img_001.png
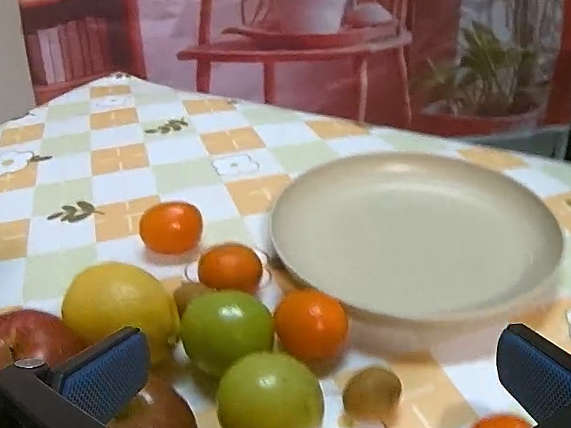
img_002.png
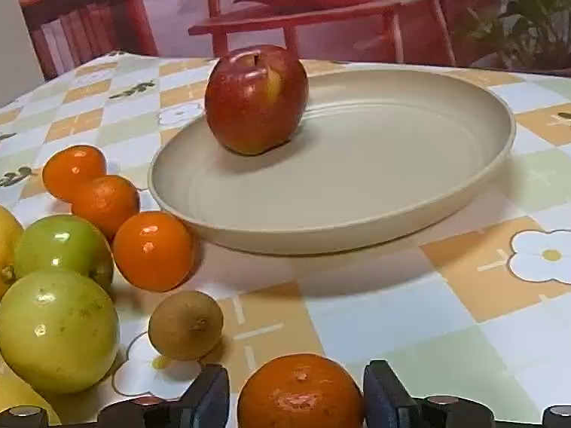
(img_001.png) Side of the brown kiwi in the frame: right.
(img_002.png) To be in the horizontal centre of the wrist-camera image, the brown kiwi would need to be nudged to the right.
